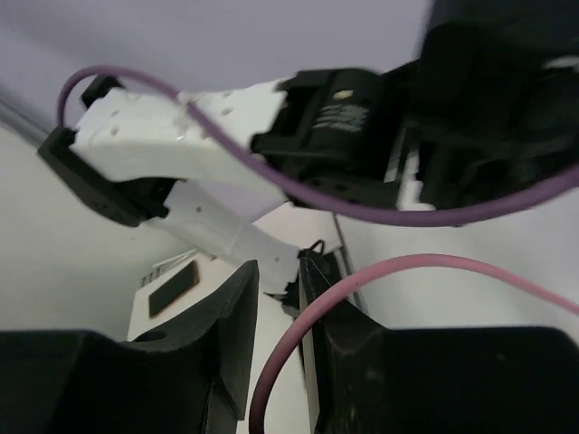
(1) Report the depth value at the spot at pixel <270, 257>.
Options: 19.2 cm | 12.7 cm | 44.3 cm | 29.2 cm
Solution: 44.3 cm
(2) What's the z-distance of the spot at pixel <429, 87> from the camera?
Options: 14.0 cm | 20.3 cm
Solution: 14.0 cm
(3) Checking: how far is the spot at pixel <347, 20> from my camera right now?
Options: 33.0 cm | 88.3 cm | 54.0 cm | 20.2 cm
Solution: 54.0 cm
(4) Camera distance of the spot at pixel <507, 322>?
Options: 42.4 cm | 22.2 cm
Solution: 42.4 cm
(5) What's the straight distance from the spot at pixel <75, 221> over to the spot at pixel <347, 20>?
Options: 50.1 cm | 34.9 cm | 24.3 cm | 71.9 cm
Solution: 71.9 cm
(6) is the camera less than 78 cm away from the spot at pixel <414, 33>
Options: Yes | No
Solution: Yes
